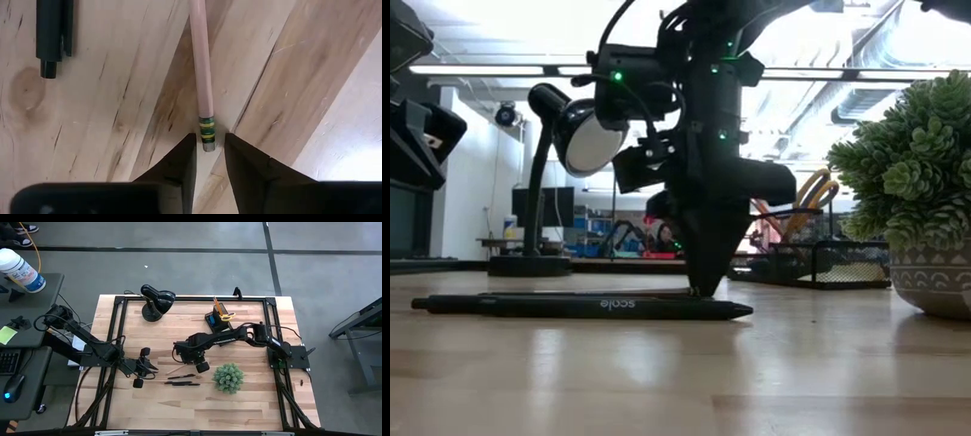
### what is distance between the surface at (275, 103) and the pale pencil at (200, 65)
Use centimetres. No need to be exact.
around 5 cm

### What distance is the pale pencil at (200, 65) from the camera at in centimetres? No need to be exact.
around 10 cm

### does the surface at (12, 148) exceed 8 cm in distance from the camera
yes

### Please verify whether the lens is less than 6.9 cm from the surface at (309, 62).
no

### What depth does the camera see the surface at (300, 128) at in centimetres? No need to be exact.
around 11 cm

### Is the surface at (275, 103) out past 8.5 cm from the camera?
yes

### Tell me the distance between the camera and the surface at (295, 125). Use centimetres. No need to be exact.
around 11 cm

### i need the depth for the surface at (73, 47)
Use centimetres. No need to be exact.
around 10 cm

